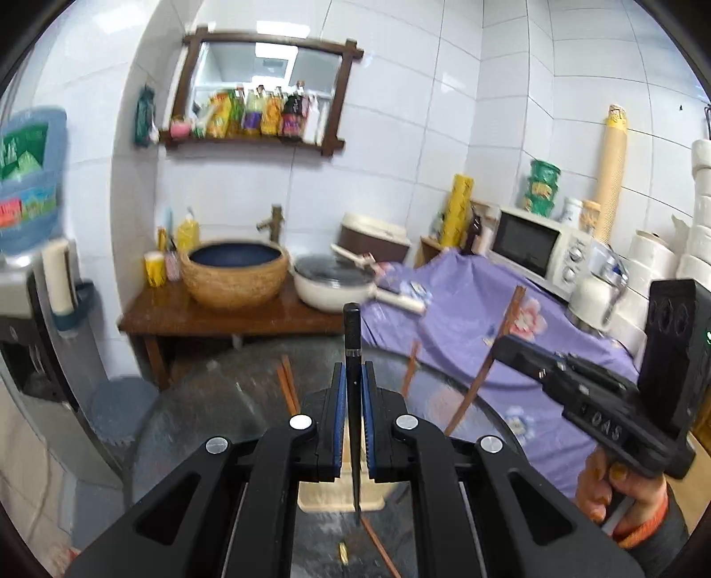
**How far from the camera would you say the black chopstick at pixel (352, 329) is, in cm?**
11.0

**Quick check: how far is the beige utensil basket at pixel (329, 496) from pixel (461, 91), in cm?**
168.5

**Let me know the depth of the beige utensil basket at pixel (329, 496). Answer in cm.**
30.2

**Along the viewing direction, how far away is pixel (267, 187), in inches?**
40.6

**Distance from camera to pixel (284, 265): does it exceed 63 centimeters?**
yep

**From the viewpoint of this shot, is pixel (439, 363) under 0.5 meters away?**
nope

